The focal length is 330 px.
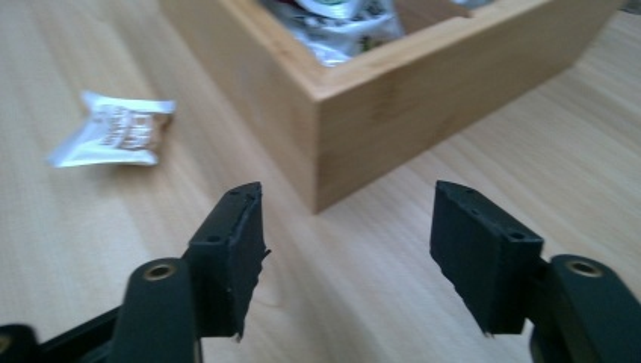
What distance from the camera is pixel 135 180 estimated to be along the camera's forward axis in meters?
0.172

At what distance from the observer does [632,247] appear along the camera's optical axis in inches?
6.25

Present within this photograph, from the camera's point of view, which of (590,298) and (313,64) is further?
(313,64)

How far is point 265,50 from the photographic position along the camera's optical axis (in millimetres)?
120

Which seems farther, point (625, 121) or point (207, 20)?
point (625, 121)

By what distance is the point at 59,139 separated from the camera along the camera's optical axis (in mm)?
186

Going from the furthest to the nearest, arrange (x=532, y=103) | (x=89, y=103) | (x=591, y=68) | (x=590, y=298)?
(x=591, y=68)
(x=532, y=103)
(x=89, y=103)
(x=590, y=298)

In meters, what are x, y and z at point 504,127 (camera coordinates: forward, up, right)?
(0.201, 0.033, 0.113)

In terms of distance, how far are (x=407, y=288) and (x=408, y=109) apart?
0.255ft

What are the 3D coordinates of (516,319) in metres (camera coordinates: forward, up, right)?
(0.072, -0.031, 0.043)

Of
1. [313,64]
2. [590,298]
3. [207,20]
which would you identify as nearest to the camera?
[590,298]

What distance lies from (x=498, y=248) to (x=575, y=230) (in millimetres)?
129

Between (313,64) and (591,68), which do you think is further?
(591,68)

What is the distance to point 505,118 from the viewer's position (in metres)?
0.205

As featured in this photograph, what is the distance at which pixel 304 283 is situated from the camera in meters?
0.144

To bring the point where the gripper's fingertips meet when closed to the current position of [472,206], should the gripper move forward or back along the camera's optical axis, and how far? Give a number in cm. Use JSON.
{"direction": "back", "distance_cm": 3.0}

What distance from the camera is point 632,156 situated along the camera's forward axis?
0.191 metres

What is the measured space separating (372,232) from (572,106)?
167 mm

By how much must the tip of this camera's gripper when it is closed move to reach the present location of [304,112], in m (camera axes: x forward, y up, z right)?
(0.003, 0.031, -0.014)

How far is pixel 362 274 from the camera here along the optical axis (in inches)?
5.80

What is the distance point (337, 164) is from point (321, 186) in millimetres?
13

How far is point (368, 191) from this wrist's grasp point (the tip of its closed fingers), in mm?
62

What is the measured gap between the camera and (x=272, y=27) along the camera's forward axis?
122 mm

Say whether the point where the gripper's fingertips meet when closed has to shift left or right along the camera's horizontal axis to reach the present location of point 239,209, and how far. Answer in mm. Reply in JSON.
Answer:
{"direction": "left", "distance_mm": 29}

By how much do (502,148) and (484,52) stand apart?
7.0 cm

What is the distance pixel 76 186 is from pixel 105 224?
0.102ft

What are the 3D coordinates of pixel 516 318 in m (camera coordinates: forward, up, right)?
(0.072, -0.030, 0.043)
